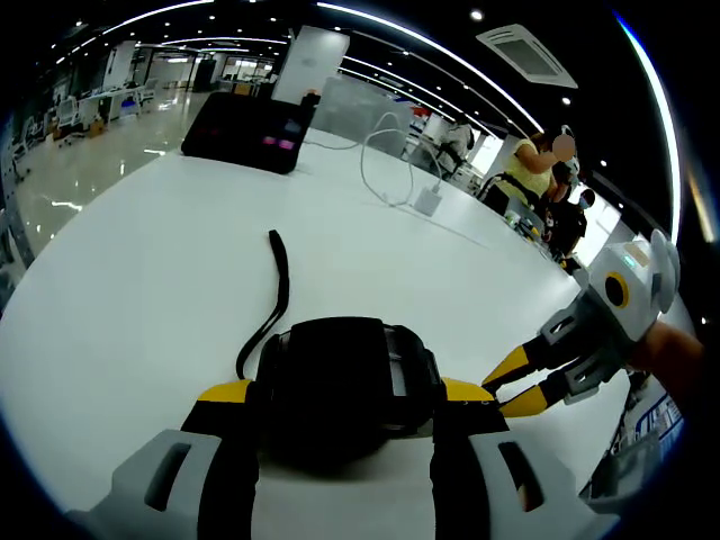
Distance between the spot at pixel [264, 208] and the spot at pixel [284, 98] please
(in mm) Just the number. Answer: 4871
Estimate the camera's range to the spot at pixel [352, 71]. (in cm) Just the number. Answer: 452.5
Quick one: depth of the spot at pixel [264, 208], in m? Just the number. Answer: 0.291
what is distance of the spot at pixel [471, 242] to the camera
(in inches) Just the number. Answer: 20.2
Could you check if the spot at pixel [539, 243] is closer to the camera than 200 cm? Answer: Yep.
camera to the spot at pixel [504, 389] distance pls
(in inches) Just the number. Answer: 8.1
